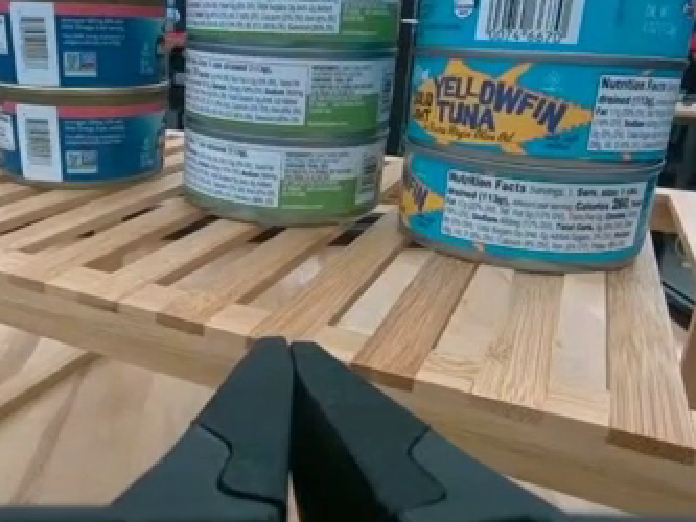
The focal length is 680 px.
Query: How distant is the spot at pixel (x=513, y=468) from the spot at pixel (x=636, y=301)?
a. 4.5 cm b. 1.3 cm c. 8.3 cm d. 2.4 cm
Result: c.
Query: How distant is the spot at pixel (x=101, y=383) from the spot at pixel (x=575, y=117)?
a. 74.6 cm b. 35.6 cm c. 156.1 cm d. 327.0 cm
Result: b.
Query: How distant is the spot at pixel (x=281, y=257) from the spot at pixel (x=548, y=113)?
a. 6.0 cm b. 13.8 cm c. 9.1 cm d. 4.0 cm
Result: c.
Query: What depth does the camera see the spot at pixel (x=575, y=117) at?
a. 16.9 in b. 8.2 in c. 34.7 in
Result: b.
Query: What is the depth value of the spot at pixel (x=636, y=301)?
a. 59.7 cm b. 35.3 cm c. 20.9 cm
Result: c.
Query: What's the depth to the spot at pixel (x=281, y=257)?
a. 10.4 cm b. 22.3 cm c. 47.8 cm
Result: b.
